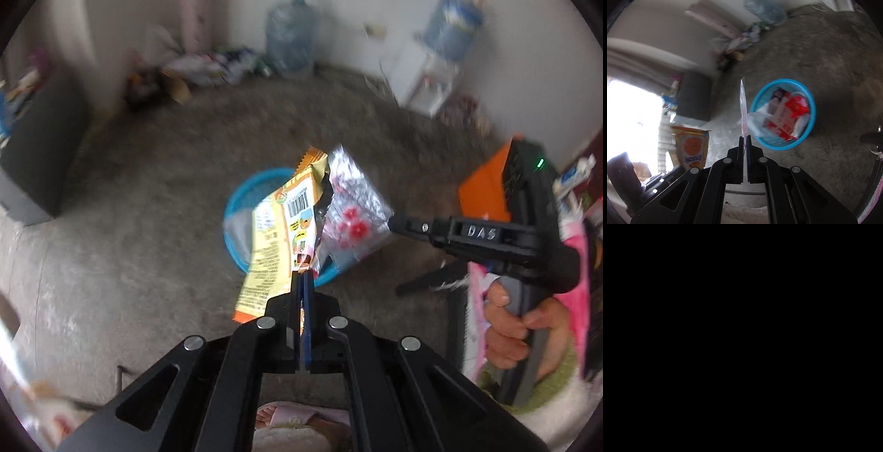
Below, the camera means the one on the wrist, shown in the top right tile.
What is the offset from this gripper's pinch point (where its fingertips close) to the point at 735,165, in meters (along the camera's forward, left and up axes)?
(-0.051, 0.008, -0.005)

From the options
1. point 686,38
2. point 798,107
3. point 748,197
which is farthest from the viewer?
point 686,38

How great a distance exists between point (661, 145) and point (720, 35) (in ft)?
8.124

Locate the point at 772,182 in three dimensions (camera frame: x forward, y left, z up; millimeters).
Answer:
(53, -18, -42)

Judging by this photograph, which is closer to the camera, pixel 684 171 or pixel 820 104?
pixel 684 171

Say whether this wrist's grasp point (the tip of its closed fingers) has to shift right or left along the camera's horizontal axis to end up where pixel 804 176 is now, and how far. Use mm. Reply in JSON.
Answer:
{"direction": "right", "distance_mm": 39}

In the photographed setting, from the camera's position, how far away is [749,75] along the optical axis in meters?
0.829

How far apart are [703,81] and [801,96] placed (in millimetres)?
1202

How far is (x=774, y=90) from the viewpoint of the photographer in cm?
39.7

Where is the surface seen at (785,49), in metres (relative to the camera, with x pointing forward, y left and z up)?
(0.610, -0.294, 0.457)

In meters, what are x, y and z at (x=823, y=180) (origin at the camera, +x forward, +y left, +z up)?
(0.313, -0.369, -0.312)

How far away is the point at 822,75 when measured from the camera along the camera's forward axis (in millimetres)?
412

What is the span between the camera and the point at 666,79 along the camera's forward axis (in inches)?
43.54

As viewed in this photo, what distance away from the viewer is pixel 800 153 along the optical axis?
17.45 inches

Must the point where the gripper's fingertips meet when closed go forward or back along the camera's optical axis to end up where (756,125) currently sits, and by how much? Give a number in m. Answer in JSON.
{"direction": "forward", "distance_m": 0.247}

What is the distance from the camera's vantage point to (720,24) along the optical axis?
84.1cm

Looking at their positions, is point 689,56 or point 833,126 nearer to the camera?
point 833,126

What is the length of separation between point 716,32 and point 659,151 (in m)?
2.621

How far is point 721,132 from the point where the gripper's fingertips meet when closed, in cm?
84.4

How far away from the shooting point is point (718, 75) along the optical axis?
1250 millimetres

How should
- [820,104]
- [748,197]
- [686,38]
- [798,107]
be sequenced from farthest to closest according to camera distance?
[686,38] > [748,197] > [820,104] > [798,107]

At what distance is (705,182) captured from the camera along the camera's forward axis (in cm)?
6.3

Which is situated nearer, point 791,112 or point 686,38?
point 791,112

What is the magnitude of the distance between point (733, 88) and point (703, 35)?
88.6cm

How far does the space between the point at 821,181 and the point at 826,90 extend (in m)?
0.437

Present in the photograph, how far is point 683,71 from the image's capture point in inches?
44.91

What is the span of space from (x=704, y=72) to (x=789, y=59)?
1017mm
